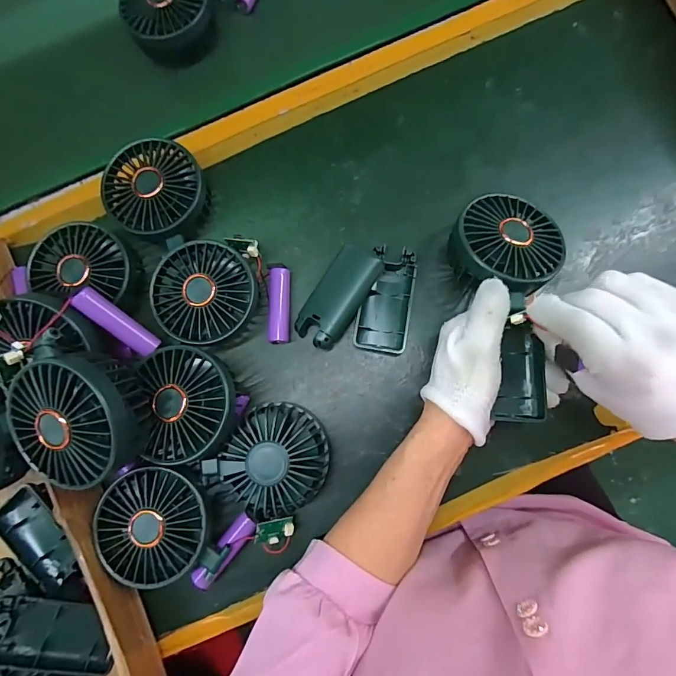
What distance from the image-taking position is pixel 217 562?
0.309 m

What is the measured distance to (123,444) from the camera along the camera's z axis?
0.251 m

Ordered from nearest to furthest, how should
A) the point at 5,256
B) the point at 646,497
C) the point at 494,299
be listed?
the point at 494,299, the point at 5,256, the point at 646,497

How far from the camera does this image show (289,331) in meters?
0.354

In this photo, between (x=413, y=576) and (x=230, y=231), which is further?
(x=230, y=231)

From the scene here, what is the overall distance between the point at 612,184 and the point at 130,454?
0.460m

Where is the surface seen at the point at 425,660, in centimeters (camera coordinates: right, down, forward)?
(4.8, 17.8, 21.7)

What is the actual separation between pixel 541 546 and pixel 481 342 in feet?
0.514

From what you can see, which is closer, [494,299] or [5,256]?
[494,299]

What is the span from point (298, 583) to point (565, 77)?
501 millimetres

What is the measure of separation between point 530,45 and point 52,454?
537 millimetres

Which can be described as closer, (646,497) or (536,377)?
(536,377)

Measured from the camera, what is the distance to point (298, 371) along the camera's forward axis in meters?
0.354

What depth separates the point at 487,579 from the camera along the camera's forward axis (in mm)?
260

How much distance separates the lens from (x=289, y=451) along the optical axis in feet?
0.987

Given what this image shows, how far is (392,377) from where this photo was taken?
0.347m

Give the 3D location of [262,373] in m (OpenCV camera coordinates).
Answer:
(-0.068, 0.032, 0.354)

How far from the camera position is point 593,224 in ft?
1.180

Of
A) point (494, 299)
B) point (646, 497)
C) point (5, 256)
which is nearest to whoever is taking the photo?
point (494, 299)

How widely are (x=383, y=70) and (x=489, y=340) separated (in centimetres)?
29.4

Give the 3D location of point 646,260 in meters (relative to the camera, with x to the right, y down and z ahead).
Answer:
(0.276, -0.069, 0.352)

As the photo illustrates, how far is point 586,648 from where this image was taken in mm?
200

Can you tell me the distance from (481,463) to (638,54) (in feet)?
1.358
